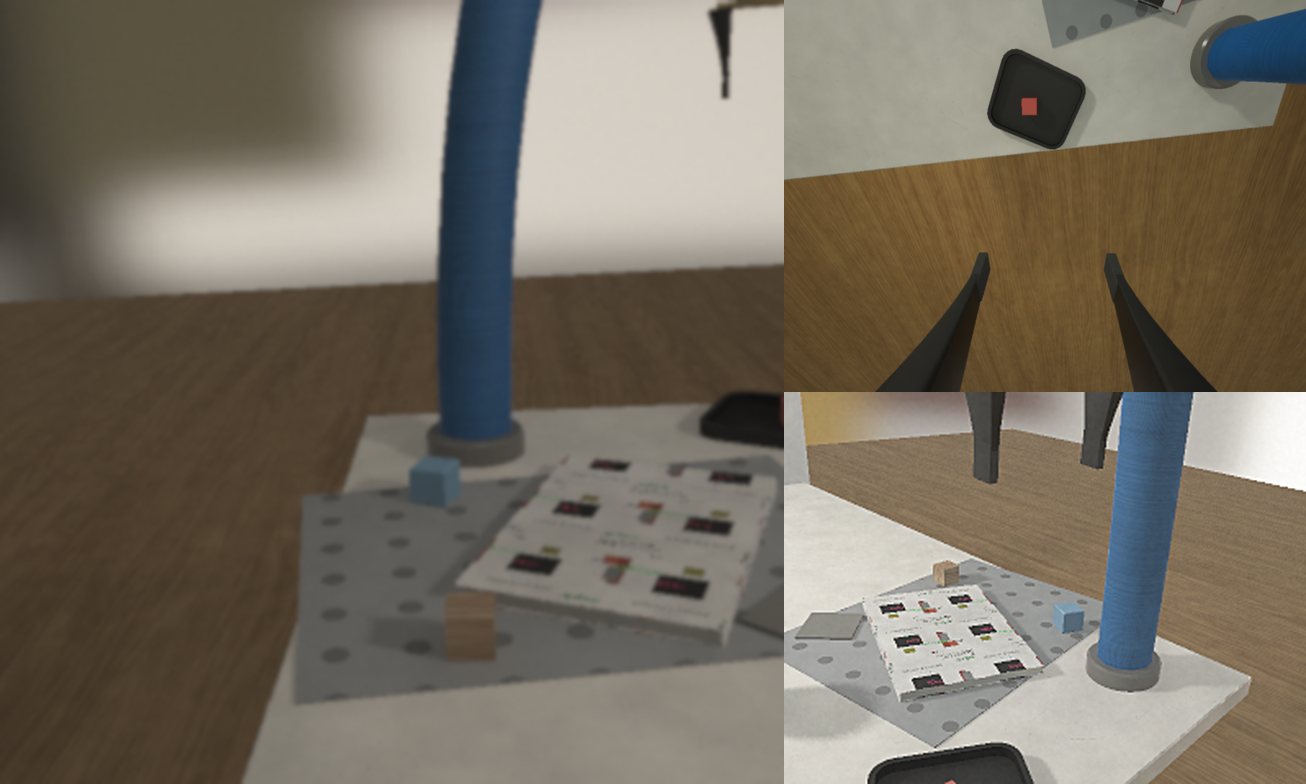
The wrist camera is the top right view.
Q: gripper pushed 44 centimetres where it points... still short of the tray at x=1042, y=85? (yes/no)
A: no
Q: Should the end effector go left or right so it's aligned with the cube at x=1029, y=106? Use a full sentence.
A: The lateral correction needed for the cube at x=1029, y=106 is to the left.
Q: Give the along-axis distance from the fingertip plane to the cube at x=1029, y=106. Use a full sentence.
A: For the fingertips to be even with the cube at x=1029, y=106, the arm must advance 27.0 centimetres.
